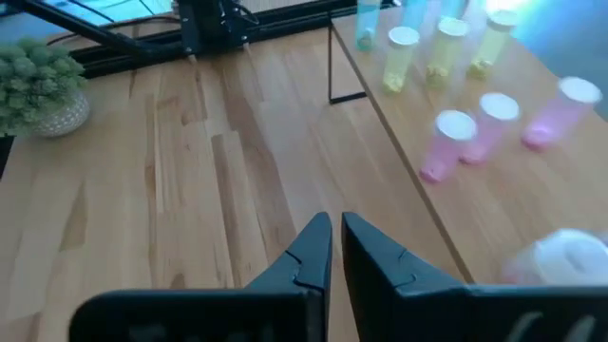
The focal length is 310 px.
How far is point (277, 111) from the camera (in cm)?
51.6
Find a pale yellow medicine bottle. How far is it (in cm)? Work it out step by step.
Location: (452, 28)
Edge pixels: (430, 86), (456, 19)
Apparent size = sqrt((456 - 430)**2 + (86 - 19)**2) = 72 px
Actual size ~ 6.8 cm
Distance from the camera = focal length * actual size / apparent size = 310 * 6.8 / 72 = 29.3 cm
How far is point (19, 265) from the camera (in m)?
0.386
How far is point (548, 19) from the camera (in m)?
2.072
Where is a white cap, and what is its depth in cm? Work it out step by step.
Location: (454, 123)
Edge pixels: (438, 116), (474, 134)
Apparent size = sqrt((474 - 438)**2 + (134 - 116)**2) = 40 px
Actual size ~ 2.7 cm
Distance from the camera = focal length * actual size / apparent size = 310 * 2.7 / 40 = 20.9 cm
